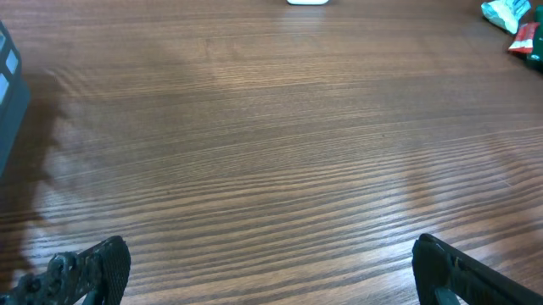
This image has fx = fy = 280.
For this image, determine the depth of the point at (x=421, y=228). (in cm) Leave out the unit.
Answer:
28.2
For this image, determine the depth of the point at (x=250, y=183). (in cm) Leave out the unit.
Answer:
27.6
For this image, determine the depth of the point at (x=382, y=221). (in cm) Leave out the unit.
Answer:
27.9
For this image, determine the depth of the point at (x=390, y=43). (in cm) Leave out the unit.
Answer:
46.2
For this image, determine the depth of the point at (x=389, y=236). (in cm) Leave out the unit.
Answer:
27.1
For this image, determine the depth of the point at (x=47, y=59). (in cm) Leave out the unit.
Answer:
31.5
